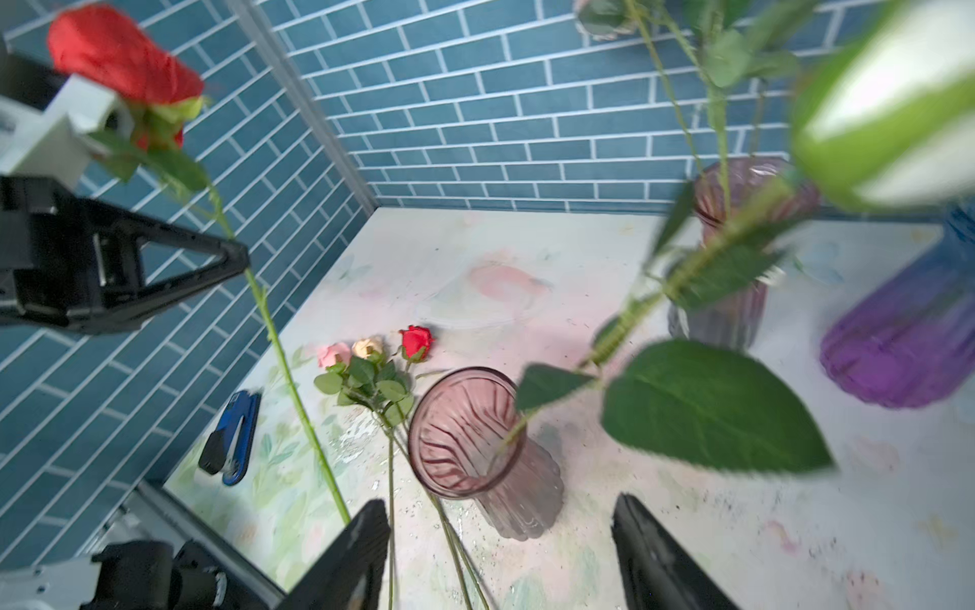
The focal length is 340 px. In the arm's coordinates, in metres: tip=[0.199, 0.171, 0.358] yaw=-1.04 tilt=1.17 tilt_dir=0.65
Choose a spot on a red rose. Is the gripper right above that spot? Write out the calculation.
Red rose: at (99, 47)
Where the gripper would land: (588, 589)
Gap right in the picture ≈ -0.195 m
Gap up in the picture ≈ 0.213 m
Picture right, in the arm's axes = (cos(yaw), sin(yaw)) = (cos(-1.04), sin(-1.04)) = (0.506, -0.862)
Picture up, in the arm's axes = (-sin(yaw), cos(yaw)) = (0.862, 0.506)
Move = gap right × picture right + gap up × picture up = -0.195 × (0.506, -0.862) + 0.213 × (0.862, 0.506) = (0.085, 0.276) m
Target = tip + move = (0.199, 0.171) + (0.085, 0.276) = (0.284, 0.447) m
Length of the move = √(0.085² + 0.276²) = 0.289 m
Lined up (within 0.02 m)? 0.289 ≥ 0.02, so no
